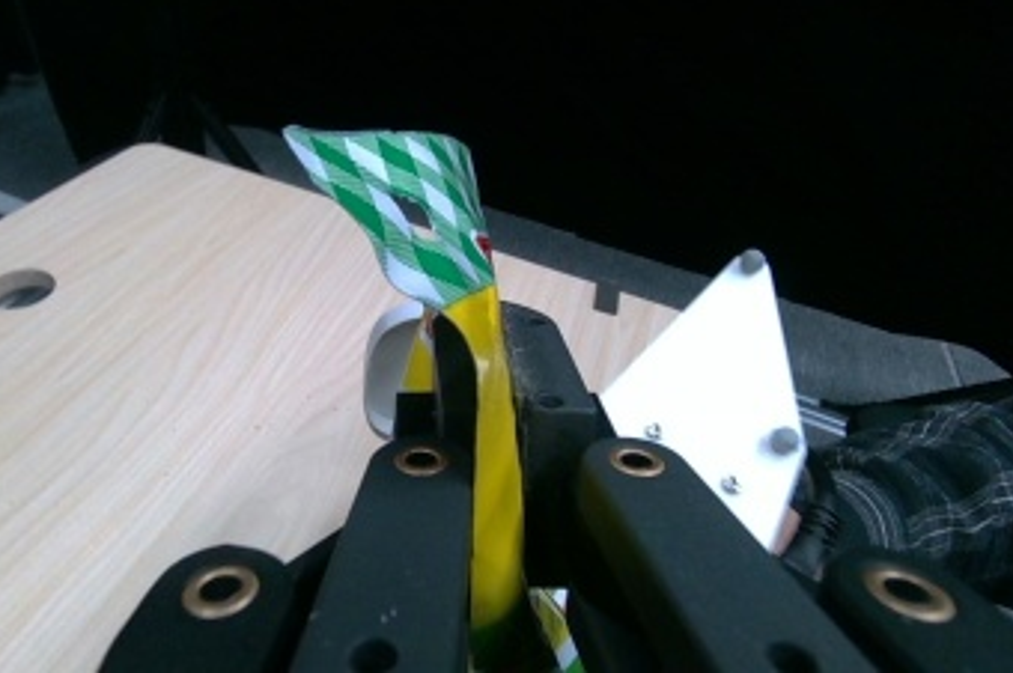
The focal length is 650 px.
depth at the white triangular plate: 0.167m
